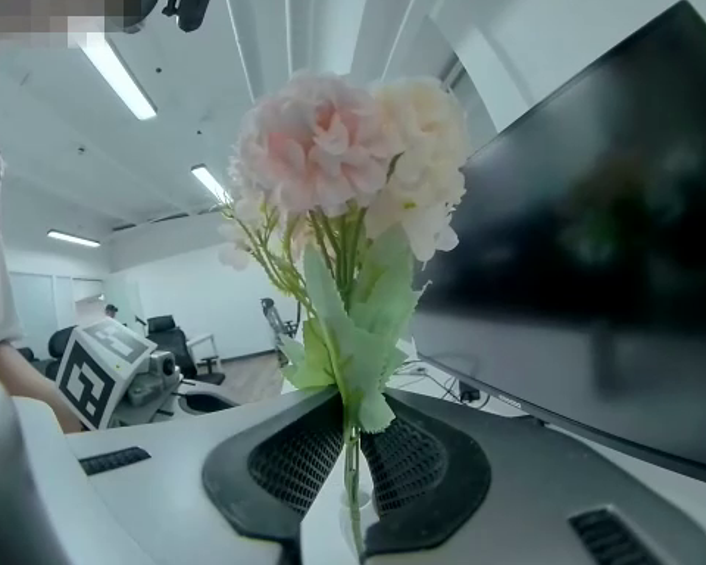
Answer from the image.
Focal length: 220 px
| foreground pick, the blooms located at [344, 155] vs the spot at [468, 249] | The blooms located at [344, 155]. |
| the spot at [353, 115] ↔ the blooms located at [344, 155] distance | 1.9 centimeters. |
| extra camera distance the spot at [199, 161] compared to the spot at [252, 83] | 188.9 centimeters. |
| the spot at [525, 146] depth | 16.6 centimeters. |
| farther target (the spot at [353, 115], the spot at [191, 202]) | The spot at [191, 202]. |
| the spot at [191, 202] to the spot at [425, 227] dist | 494.6 centimeters. |
| the spot at [425, 227] distance from viewpoint | 9.9 centimeters. |
| real distance the spot at [252, 83] to the spot at [199, 161] | 275.6 centimeters. |
